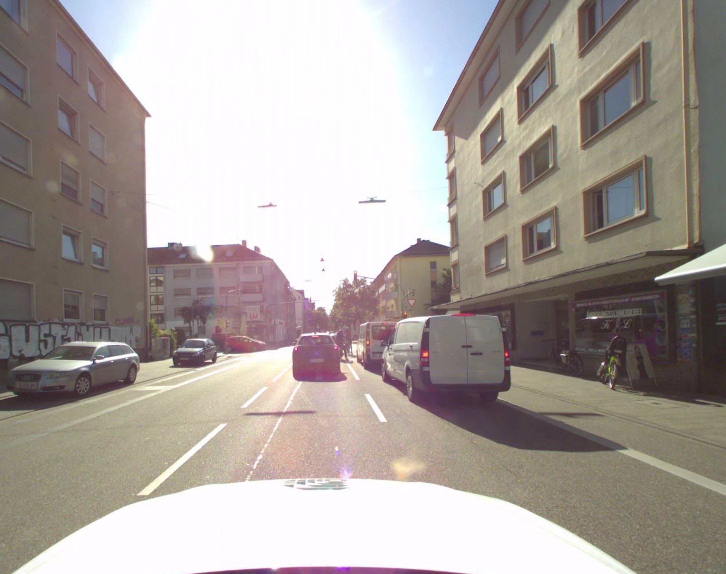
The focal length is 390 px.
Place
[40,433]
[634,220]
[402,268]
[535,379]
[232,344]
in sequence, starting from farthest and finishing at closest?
1. [402,268]
2. [232,344]
3. [535,379]
4. [634,220]
5. [40,433]

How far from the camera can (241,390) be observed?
399 inches

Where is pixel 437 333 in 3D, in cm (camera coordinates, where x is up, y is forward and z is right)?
(-94, 803, 144)

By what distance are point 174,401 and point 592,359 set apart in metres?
12.0

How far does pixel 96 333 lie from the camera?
56.6 ft

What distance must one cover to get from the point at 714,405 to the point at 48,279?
799 inches

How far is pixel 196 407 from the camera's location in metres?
7.74

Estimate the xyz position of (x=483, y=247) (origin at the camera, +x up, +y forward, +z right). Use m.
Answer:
(1.83, 20.84, 5.82)

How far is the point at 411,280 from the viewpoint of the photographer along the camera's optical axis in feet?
189

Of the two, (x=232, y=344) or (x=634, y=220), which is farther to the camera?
(x=232, y=344)

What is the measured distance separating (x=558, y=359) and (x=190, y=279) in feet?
171

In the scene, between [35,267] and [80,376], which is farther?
[35,267]

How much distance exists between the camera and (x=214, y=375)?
14116mm

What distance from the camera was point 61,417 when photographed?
6.96m

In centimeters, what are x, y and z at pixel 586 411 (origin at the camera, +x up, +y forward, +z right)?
(-235, 770, 411)

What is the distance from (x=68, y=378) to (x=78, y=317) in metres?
8.94

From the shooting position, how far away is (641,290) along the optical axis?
10.7 metres

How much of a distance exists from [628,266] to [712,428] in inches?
210

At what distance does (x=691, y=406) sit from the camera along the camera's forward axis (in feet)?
25.7

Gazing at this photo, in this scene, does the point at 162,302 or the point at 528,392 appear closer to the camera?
the point at 528,392

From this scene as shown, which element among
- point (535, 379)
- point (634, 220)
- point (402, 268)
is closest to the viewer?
point (634, 220)

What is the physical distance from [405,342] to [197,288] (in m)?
52.3

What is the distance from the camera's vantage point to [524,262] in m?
16.7
